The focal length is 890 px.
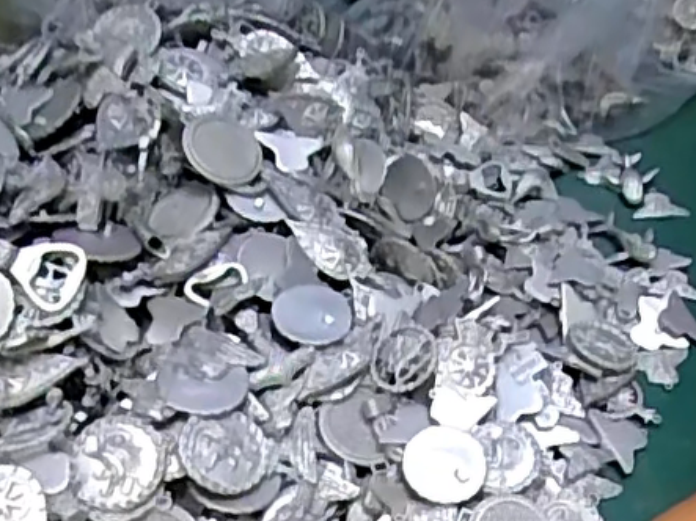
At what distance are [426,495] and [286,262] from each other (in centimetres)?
13.8

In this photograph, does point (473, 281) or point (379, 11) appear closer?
point (473, 281)

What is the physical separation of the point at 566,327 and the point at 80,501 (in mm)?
251

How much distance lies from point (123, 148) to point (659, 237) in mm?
303

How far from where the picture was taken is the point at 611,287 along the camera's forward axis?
0.492 m

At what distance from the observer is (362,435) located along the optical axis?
1.357ft

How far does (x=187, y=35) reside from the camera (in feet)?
1.728

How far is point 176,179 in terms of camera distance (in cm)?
50.4

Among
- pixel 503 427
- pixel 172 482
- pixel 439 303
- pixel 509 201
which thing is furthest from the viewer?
pixel 509 201

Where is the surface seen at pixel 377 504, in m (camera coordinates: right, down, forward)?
(0.014, 0.108, 0.390)

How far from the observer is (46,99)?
1.595ft

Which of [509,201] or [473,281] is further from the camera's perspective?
[509,201]

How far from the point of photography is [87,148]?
0.465 meters

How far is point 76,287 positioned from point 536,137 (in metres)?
0.322

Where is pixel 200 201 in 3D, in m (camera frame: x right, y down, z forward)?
(-0.072, -0.029, 0.477)

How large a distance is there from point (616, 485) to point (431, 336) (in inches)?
4.51

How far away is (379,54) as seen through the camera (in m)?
0.638

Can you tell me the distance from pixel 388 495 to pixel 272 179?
0.178 metres

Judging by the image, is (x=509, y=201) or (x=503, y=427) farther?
(x=509, y=201)

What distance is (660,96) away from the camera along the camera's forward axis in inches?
24.49

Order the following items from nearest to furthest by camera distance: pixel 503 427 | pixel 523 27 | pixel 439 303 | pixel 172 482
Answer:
1. pixel 172 482
2. pixel 503 427
3. pixel 439 303
4. pixel 523 27

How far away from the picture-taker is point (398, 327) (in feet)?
1.442

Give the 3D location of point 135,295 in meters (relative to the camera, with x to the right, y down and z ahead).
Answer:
(-0.095, 0.017, 0.434)
